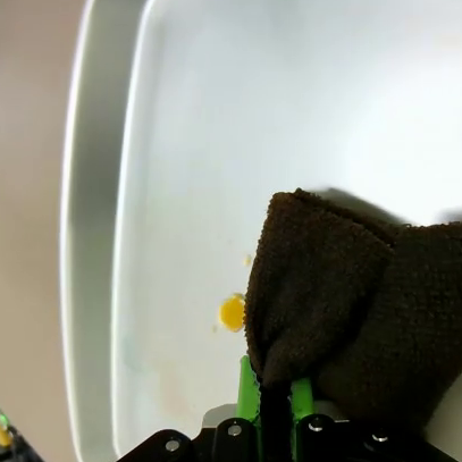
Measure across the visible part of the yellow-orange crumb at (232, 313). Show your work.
True span ~ 1.7 cm
Edges: (232, 295), (232, 332)
Apparent span = 332 - 295 = 37 px
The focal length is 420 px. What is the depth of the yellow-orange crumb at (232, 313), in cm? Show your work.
Distance = focal length * true span / apparent span = 420 * 1.7 / 37 = 19.3 cm
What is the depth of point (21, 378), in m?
0.354
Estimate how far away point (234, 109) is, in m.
0.159
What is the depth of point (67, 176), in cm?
18.5
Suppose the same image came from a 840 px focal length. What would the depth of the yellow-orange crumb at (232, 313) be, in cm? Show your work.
Distance = focal length * true span / apparent span = 840 * 1.7 / 37 = 38.6 cm
